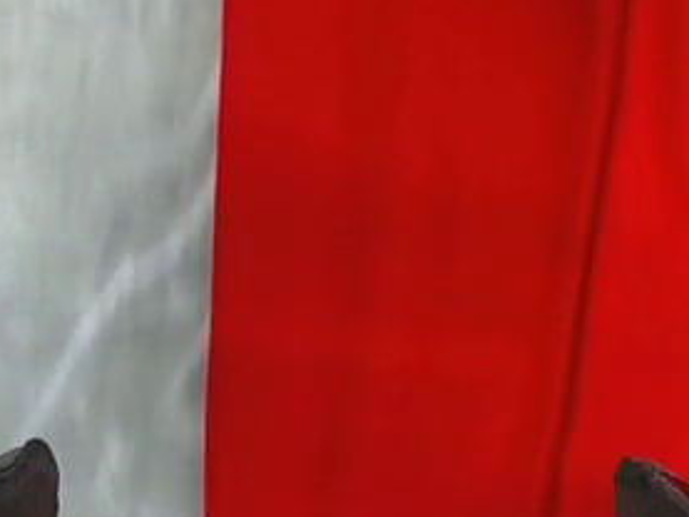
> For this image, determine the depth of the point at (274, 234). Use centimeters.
Depth: 28.0 centimeters.
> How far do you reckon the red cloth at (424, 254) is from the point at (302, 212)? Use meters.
Approximately 0.039 meters.
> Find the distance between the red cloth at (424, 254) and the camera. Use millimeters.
Depth: 289 millimeters.
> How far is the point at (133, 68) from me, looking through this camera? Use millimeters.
That's 265 millimeters.
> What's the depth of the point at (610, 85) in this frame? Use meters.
About 0.293 meters from the camera.
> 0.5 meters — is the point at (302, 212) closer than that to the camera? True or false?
True.
